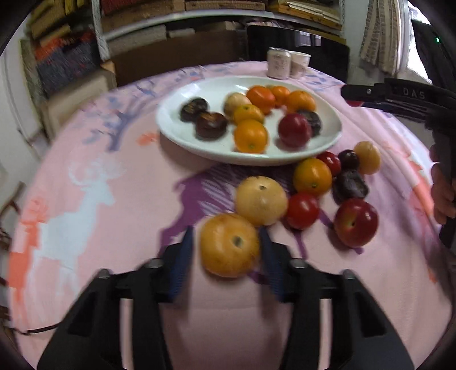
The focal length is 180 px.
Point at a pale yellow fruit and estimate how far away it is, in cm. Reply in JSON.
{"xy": [261, 201], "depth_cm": 11.9}
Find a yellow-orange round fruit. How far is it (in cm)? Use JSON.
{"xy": [229, 249], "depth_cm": 10.1}
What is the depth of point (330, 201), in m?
0.152
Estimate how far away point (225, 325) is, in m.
0.091
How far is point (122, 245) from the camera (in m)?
0.129
